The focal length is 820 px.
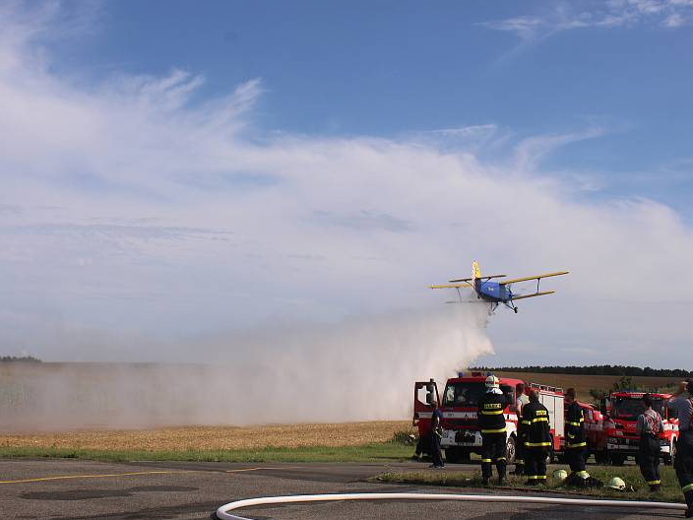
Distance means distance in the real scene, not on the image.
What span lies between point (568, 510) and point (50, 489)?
7949 mm

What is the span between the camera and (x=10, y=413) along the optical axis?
59.0 metres

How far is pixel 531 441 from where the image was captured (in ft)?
50.0

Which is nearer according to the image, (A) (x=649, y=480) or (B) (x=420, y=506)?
(B) (x=420, y=506)

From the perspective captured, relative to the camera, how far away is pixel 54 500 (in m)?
11.6

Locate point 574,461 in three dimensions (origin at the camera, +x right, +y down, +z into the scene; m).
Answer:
(4.62, 4.09, 16.60)

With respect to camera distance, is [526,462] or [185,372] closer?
[526,462]

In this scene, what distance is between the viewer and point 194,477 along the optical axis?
15589mm

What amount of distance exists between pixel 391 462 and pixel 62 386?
1920 inches

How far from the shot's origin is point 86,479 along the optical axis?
1465 centimetres

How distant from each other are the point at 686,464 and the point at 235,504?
6.37m

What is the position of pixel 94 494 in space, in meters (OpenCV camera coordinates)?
(-3.83, 3.56, 12.39)

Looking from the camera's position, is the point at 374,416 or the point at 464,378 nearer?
the point at 464,378

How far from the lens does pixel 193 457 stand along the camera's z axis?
22919mm

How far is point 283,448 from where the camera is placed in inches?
1203

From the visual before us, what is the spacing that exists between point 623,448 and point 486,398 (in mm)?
12530

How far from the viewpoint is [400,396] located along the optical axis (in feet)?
215

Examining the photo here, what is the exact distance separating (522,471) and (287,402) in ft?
168

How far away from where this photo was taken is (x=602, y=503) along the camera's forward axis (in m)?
12.4

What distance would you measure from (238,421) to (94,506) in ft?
164

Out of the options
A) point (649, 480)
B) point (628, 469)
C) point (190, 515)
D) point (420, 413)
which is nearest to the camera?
point (190, 515)

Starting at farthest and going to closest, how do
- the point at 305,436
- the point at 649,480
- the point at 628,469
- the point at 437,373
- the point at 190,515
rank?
the point at 437,373 > the point at 305,436 > the point at 628,469 > the point at 649,480 > the point at 190,515

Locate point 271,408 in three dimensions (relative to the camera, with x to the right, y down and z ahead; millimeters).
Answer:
(-6116, 12046, 66406)
